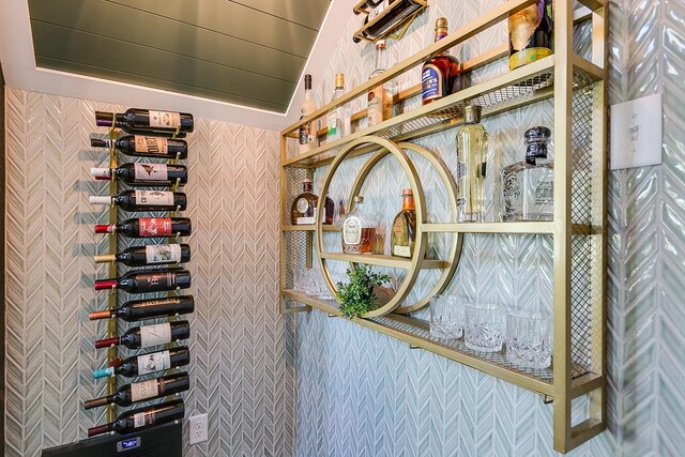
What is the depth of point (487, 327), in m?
0.884
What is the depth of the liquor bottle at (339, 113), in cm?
141.7
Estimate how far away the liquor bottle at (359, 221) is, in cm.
126.5
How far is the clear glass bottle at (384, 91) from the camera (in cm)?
122.4
